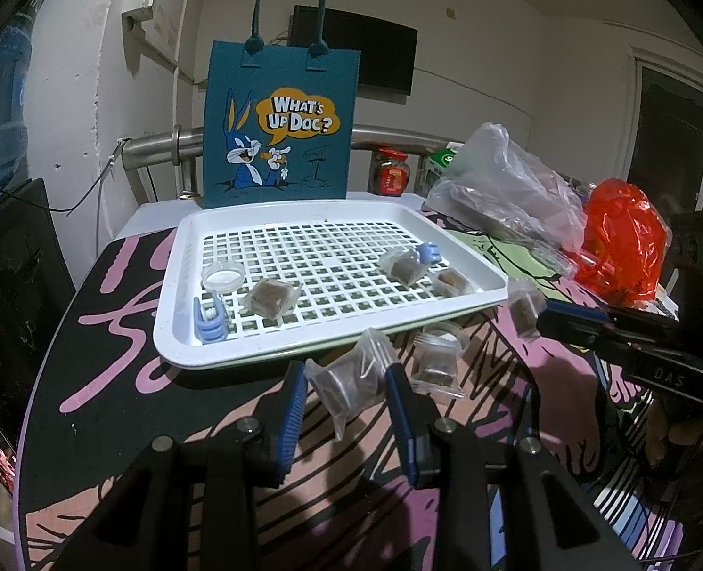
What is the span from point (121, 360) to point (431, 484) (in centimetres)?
22.4

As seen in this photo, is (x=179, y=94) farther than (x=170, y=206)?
Yes

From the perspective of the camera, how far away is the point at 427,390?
0.596 ft

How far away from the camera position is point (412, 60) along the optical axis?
52.78 inches

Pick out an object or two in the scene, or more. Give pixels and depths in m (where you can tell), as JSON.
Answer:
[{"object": "small round clear lid", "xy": [224, 278]}, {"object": "blue clip", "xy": [212, 323], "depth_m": 0.177}, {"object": "wrapped brown cube", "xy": [271, 297], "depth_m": 0.212}, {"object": "clear packet", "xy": [351, 387]}]

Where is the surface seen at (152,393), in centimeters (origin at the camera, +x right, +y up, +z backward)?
(-13.4, -7.2, -15.1)

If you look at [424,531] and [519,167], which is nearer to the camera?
[424,531]

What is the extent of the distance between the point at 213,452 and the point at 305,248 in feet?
0.908

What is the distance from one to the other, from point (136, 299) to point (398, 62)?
5.930ft

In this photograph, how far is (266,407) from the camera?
8.7 cm

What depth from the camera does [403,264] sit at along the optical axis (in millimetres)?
277

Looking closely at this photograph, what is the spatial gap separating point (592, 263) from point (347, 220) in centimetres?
42.4

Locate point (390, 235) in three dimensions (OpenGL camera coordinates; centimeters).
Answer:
(5.3, 6.8, -38.6)

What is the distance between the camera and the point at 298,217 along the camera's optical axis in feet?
1.247

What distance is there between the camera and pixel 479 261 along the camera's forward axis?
0.302m

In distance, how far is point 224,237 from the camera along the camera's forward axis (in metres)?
0.327

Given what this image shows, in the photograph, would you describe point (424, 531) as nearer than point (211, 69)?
Yes

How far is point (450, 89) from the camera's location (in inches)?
62.81
